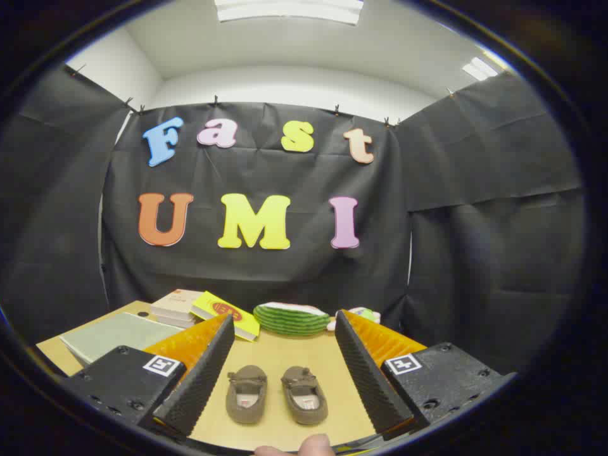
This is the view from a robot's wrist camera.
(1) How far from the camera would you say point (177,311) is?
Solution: around 21.4 in
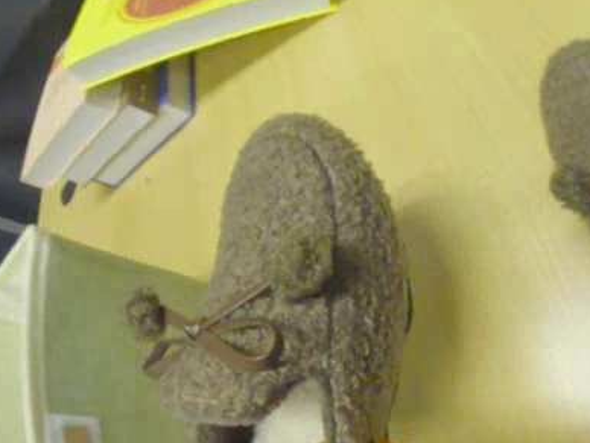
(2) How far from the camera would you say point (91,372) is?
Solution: around 9.4 in
